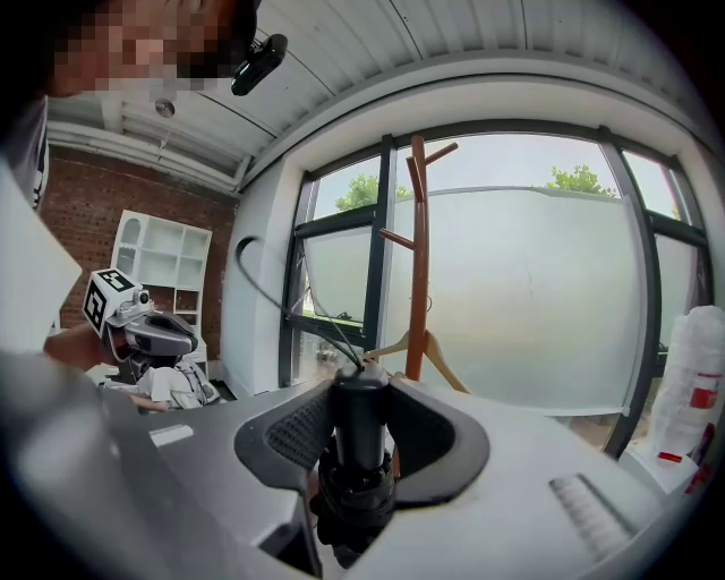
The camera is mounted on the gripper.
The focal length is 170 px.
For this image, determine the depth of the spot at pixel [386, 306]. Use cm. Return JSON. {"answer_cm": 105.5}
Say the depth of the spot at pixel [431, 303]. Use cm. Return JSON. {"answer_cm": 93.3}
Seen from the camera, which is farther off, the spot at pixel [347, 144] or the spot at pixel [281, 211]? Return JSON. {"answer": "spot at pixel [281, 211]"}
